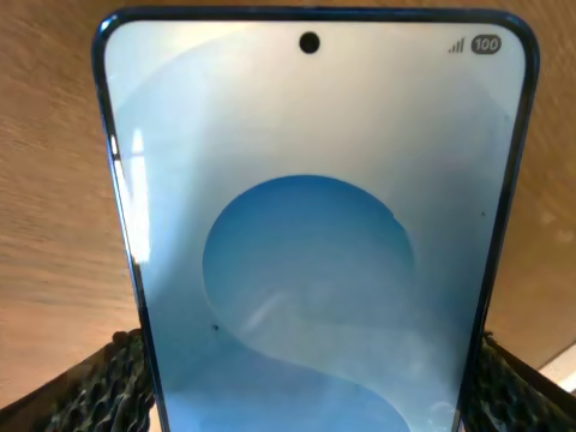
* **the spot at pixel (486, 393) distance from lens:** 80 millimetres
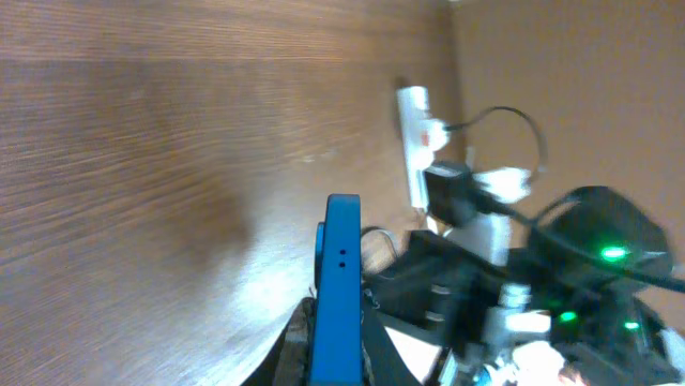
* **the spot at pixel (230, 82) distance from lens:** 295 millimetres
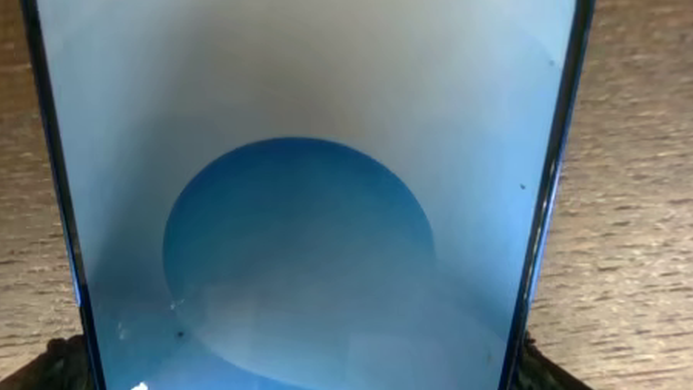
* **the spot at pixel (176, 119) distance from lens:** 70 millimetres
